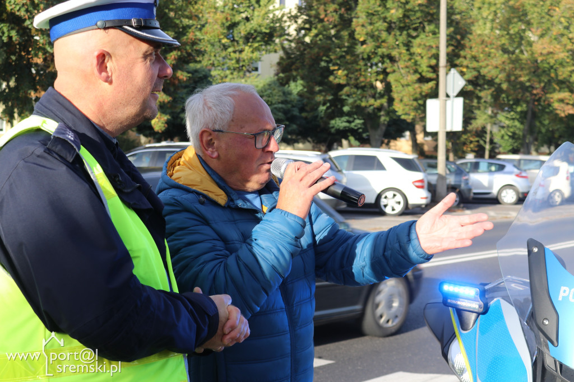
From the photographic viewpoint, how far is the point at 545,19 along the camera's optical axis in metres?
28.8

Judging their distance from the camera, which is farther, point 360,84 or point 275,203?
point 360,84

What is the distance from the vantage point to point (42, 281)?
4.12ft

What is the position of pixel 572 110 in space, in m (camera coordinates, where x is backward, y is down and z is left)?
(-28.81, -3.99, -14.07)

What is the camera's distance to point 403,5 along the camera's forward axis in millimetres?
23078

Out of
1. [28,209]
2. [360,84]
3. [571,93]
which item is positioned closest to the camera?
[28,209]

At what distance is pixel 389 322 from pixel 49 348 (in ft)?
16.4

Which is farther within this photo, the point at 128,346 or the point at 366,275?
the point at 366,275

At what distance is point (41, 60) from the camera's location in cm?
1163

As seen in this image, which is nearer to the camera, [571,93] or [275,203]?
[275,203]

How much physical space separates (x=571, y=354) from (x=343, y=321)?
4.66 m

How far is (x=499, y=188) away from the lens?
20578 mm

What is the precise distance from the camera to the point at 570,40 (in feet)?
92.1

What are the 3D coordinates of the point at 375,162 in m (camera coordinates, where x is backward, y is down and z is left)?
(-16.97, -0.82, -2.56)

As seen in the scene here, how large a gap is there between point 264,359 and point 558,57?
29.5m

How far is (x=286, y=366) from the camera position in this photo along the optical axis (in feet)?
7.12

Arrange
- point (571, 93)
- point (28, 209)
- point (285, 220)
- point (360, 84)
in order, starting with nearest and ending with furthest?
point (28, 209) → point (285, 220) → point (360, 84) → point (571, 93)

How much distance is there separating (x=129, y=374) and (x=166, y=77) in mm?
875

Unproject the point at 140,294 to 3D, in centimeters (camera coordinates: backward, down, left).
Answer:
(-139, 25, 35)

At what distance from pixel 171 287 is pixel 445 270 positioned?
8104 millimetres

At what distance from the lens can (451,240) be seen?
2.18 meters

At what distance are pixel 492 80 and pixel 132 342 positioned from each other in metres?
29.4

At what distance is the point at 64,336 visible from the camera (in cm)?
135
